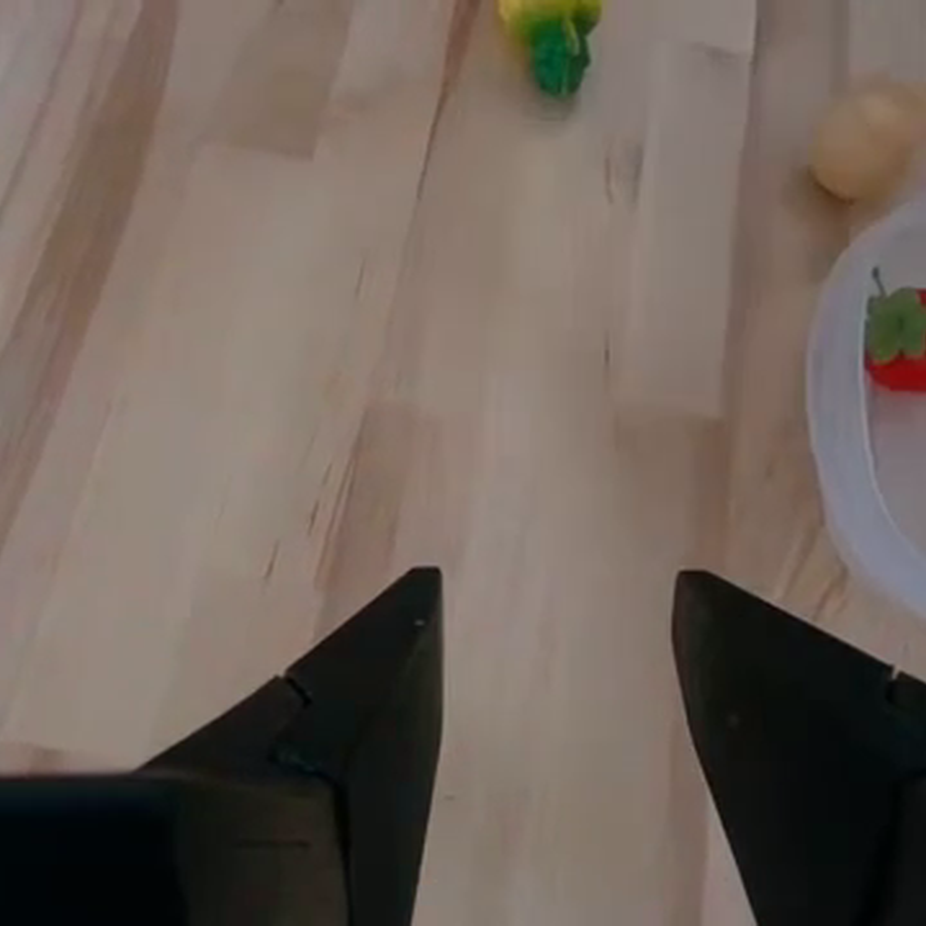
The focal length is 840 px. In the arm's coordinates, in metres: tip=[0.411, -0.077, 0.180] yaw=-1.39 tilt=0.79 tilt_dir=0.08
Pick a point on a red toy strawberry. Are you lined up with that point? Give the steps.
Red toy strawberry: pixel (922, 333)
Spot straight below the gripper: (464, 761)
Offset right in the picture ≈ 0.165 m
Offset up in the picture ≈ 0.145 m
Picture right, in the arm's axes = (cos(yaw), sin(yaw)) = (cos(-1.39), sin(-1.39)) = (0.180, -0.984)
Picture up, in the arm's axes = (-sin(yaw), cos(yaw)) = (0.984, 0.180)
Move = offset right * picture right + offset up * picture up = 0.165 * (0.180, -0.984) + 0.145 * (0.984, 0.180) = (0.172, -0.136) m
Target = tip + move = (0.411, -0.077) + (0.172, -0.136) = (0.583, -0.213) m
Length of the move = sqrt(0.172^2 + (-0.136)^2) = 0.219 m
Lined up (within 0.02 m)? 0.219 >= 0.02, so no
